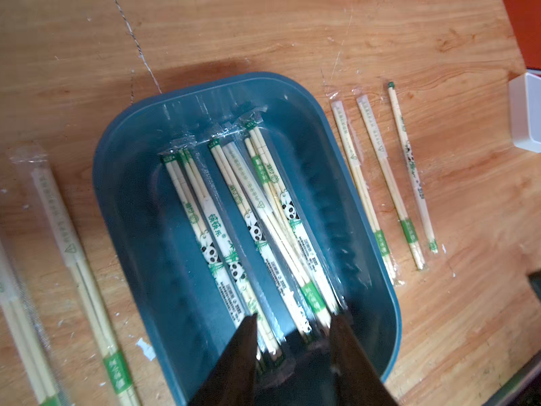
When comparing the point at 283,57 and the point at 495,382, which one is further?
the point at 495,382

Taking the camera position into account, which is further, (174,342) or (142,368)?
(142,368)

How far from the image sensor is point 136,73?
0.714 ft

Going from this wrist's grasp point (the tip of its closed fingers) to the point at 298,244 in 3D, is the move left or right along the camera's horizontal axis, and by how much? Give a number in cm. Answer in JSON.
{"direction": "right", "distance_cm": 2.0}

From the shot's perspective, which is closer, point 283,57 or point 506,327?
point 283,57

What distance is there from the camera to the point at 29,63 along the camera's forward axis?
0.664ft

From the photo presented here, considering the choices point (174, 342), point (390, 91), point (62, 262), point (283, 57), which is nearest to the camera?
point (174, 342)

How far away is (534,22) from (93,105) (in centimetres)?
68.6

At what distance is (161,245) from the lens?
0.199 meters

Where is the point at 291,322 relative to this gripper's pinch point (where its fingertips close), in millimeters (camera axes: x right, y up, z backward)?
(13, -60, -125)

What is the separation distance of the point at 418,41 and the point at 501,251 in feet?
0.981

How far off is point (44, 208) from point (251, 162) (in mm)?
166

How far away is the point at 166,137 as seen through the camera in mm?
193

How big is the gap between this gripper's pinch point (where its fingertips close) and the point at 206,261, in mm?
131

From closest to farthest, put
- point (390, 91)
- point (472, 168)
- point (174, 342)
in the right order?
point (174, 342), point (390, 91), point (472, 168)

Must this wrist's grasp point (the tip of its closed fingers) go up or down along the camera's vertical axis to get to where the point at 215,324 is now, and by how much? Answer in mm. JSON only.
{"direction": "down", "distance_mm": 52}

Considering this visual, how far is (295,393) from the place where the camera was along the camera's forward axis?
0.199 metres

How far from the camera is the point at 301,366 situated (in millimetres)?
215

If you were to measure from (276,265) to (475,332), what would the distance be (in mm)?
282

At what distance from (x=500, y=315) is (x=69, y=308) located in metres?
0.482

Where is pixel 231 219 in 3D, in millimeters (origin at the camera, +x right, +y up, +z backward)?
(-36, -14, -220)

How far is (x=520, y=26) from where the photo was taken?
14.02 inches

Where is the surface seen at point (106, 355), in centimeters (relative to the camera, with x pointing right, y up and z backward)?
(-12.7, -11.1, -19.3)

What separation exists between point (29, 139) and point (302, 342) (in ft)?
0.930

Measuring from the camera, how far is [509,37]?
335 millimetres

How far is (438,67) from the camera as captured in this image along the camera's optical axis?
0.969ft

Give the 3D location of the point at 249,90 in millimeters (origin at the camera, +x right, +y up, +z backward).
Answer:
(-16, 83, -179)
